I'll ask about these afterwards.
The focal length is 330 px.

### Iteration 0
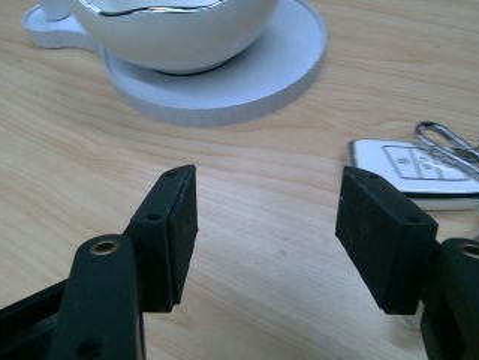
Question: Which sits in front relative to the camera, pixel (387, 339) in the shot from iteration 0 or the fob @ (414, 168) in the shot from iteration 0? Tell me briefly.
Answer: Looks like pixel (387, 339) in the shot from iteration 0.


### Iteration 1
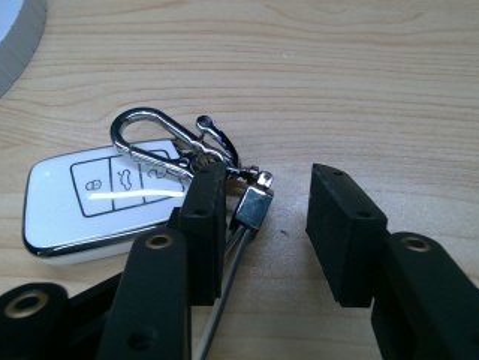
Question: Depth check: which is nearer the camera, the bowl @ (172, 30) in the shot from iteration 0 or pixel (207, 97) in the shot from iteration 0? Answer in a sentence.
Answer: That's the bowl @ (172, 30) in the shot from iteration 0.

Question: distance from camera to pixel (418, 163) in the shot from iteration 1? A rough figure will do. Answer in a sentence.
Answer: That's 0.12 metres.


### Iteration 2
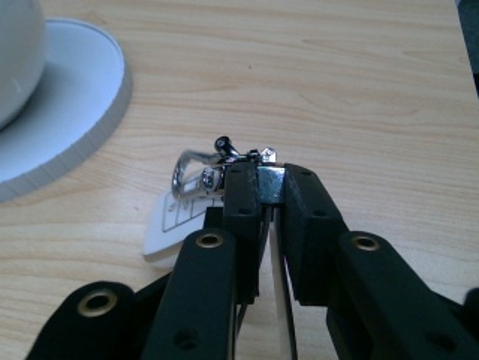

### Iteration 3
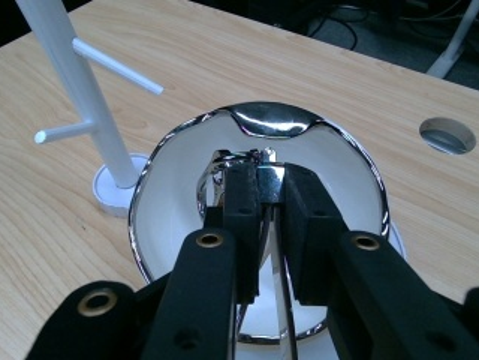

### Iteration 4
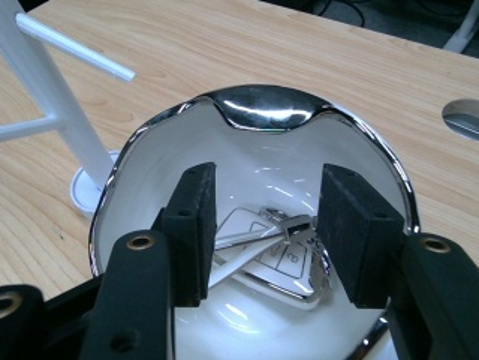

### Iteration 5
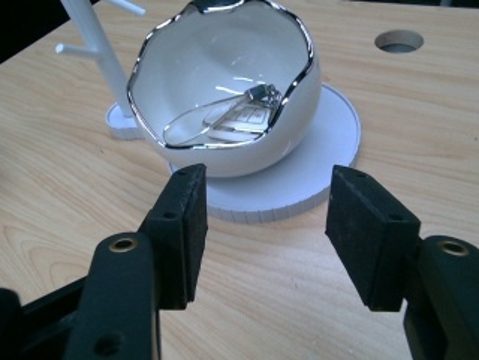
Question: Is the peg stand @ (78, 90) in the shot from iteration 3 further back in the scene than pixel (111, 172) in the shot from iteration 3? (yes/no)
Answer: No.

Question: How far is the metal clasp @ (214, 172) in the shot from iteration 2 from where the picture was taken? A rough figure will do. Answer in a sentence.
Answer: It's roughly 0.15 metres from the lens.

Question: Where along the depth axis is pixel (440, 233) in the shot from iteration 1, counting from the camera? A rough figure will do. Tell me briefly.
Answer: Depth: 0.11 metres.

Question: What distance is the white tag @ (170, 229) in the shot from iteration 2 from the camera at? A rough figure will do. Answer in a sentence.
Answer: That's 0.15 metres.

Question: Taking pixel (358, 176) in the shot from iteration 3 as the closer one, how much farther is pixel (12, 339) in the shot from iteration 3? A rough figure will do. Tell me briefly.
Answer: About 0.05 metres further away.

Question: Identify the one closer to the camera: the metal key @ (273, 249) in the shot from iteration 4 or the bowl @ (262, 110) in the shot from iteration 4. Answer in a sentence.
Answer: Pretty sure it's the bowl.

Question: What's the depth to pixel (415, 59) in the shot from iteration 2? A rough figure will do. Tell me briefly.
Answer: Looks like 0.24 metres.

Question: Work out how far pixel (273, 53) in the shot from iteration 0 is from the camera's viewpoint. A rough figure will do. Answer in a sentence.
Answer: I'd say 0.23 metres.

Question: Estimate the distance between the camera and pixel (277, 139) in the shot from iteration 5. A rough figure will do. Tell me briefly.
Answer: Depth: 0.20 metres.

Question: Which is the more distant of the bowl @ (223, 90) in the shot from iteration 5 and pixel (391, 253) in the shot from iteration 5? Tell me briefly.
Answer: Probably the bowl @ (223, 90) in the shot from iteration 5.

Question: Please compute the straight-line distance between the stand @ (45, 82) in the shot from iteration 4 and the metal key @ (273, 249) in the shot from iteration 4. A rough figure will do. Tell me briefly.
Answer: 0.15 metres or so.

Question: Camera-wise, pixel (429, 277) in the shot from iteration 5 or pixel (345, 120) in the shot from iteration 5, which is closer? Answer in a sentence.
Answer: The nearer one is pixel (429, 277) in the shot from iteration 5.

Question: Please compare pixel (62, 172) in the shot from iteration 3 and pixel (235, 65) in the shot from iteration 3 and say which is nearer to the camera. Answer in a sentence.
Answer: That would be pixel (62, 172) in the shot from iteration 3.

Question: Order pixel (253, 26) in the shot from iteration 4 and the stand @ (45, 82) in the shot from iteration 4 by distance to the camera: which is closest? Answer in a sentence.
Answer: It looks like the stand @ (45, 82) in the shot from iteration 4 is nearer.

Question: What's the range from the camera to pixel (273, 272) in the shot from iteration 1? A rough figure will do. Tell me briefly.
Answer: Approximately 0.11 metres.

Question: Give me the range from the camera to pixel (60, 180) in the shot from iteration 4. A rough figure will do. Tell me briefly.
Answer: 0.27 metres from the camera.

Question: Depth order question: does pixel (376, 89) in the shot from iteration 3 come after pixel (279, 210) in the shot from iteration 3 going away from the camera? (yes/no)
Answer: Yes.

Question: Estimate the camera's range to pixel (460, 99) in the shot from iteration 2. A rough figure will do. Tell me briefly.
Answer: Looks like 0.21 metres.

